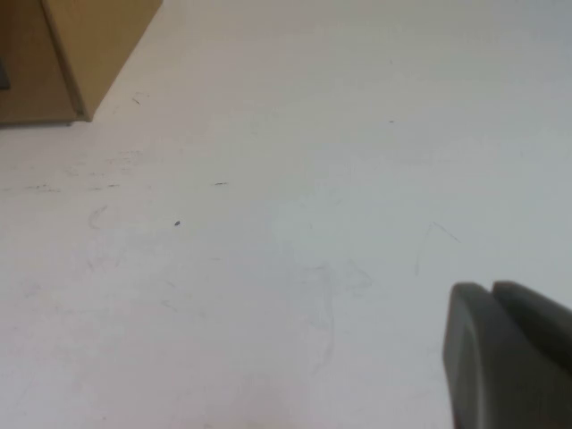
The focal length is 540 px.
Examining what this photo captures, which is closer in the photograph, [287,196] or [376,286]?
[376,286]

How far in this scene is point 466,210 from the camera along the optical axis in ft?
1.14

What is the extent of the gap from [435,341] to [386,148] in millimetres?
181

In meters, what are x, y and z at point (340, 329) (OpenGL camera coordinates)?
(0.033, -0.054, -0.283)

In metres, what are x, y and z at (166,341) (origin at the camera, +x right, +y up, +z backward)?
(-0.059, -0.061, -0.286)

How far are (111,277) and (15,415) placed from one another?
0.305 feet

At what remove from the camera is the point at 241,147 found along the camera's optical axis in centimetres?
42.8

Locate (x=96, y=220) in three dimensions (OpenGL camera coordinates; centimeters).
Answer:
(-12.4, 0.4, -37.2)

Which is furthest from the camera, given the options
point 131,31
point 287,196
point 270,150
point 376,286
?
point 131,31

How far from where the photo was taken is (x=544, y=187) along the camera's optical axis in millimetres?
358

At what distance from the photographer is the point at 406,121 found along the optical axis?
0.44 m

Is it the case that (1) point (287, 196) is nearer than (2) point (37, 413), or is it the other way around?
(2) point (37, 413)

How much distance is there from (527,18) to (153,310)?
511 millimetres

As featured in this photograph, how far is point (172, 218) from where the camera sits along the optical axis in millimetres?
367

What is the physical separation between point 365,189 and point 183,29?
1.234 ft

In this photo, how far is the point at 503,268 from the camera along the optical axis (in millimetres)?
306

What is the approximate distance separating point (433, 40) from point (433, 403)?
1.369 ft

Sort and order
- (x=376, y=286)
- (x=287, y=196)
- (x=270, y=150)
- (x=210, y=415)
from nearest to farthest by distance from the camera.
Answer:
(x=210, y=415), (x=376, y=286), (x=287, y=196), (x=270, y=150)

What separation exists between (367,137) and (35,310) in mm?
265

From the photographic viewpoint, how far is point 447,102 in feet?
1.49

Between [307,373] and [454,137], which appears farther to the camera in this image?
[454,137]

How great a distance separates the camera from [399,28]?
585 millimetres

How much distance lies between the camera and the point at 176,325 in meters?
0.29
